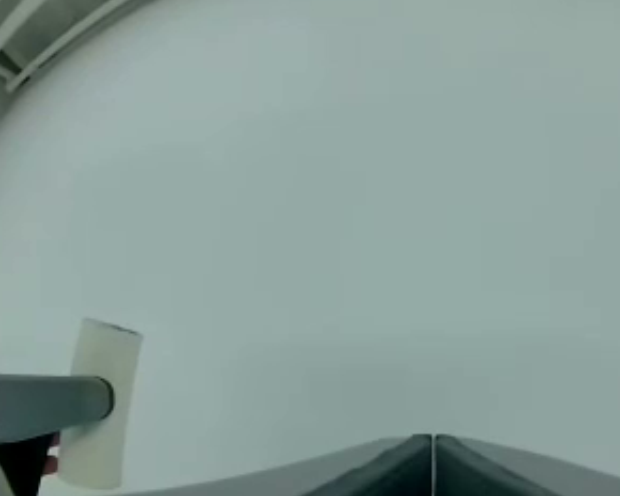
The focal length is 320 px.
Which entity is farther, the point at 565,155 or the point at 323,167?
the point at 323,167

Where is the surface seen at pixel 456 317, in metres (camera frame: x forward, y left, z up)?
(0.251, -0.121, -0.060)

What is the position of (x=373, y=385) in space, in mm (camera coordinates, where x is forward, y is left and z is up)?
(260, -48, -117)

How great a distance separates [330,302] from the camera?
0.308 meters

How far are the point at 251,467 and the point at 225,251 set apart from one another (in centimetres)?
22.5

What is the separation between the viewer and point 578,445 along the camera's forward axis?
16.3 cm

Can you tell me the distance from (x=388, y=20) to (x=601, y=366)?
23.23 inches

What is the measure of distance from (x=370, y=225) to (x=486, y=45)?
33.1cm

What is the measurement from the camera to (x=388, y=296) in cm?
28.6

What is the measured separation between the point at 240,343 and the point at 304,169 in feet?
0.668

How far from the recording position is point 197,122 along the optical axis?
0.538m

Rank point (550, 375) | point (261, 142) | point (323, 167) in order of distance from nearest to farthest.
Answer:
point (550, 375)
point (323, 167)
point (261, 142)

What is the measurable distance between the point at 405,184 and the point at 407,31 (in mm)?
309

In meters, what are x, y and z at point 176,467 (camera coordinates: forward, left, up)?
(0.313, 0.156, -0.217)

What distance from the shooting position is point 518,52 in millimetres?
356

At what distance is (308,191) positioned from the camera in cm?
37.7

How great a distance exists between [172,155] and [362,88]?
306mm

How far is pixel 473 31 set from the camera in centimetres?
40.7

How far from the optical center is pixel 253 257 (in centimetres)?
37.0

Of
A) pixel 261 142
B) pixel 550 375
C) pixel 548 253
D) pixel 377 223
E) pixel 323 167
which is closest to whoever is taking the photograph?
pixel 550 375

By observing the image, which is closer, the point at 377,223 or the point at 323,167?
the point at 377,223

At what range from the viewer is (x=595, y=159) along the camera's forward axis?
0.817 feet

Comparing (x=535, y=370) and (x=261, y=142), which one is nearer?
(x=535, y=370)
